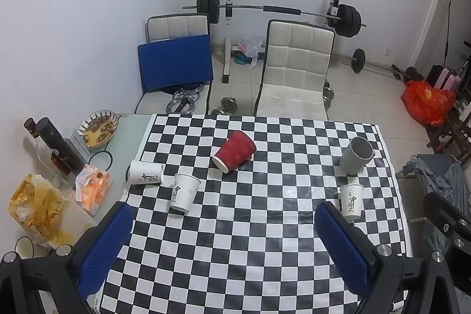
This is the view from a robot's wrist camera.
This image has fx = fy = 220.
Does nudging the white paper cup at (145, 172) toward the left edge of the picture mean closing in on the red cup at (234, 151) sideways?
no
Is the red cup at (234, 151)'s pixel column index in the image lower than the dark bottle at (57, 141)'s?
no
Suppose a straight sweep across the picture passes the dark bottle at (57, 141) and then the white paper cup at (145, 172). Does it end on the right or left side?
right
